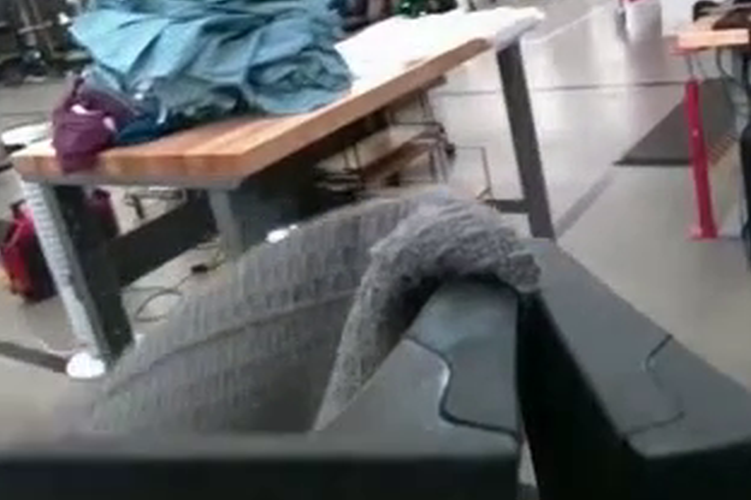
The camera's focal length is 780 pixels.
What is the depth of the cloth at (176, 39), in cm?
168.0
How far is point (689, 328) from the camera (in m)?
2.47
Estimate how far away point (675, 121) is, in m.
4.42
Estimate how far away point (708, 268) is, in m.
2.81
